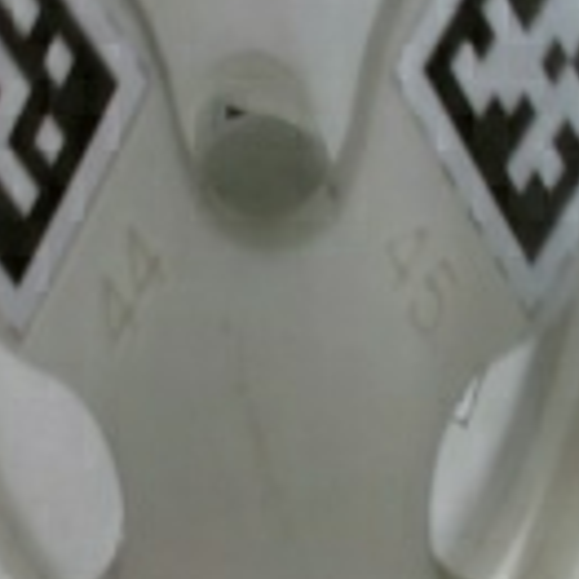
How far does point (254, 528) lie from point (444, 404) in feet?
0.09

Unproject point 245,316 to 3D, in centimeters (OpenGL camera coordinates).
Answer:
(-0.6, -0.2, -9.1)

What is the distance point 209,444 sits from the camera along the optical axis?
93mm

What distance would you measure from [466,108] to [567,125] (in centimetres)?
1.2

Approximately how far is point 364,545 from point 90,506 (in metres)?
0.14

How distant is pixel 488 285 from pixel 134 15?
0.160 ft

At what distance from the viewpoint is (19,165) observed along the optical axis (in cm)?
8.6

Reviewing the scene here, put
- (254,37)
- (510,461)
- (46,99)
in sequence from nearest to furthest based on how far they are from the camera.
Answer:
1. (46,99)
2. (254,37)
3. (510,461)

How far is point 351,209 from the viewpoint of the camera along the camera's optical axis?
0.09 meters

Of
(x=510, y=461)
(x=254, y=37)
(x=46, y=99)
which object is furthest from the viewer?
(x=510, y=461)

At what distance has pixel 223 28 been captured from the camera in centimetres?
19.2

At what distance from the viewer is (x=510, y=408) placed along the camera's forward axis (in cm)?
21.8

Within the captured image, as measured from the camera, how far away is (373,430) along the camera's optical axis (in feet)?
0.31

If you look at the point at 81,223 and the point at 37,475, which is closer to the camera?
the point at 81,223

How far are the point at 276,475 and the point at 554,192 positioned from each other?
4.1 centimetres

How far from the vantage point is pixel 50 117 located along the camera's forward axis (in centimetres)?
8.5

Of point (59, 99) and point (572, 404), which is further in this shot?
point (572, 404)

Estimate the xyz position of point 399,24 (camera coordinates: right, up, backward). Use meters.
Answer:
(0.013, 0.018, -0.086)

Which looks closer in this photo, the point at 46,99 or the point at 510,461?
the point at 46,99

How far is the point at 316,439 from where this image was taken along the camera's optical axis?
94 mm

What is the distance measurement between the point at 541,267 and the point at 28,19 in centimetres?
6.6

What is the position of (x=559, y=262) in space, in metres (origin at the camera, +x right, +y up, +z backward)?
(0.034, 0.002, -0.092)

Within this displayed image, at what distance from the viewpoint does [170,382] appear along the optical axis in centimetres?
9.1
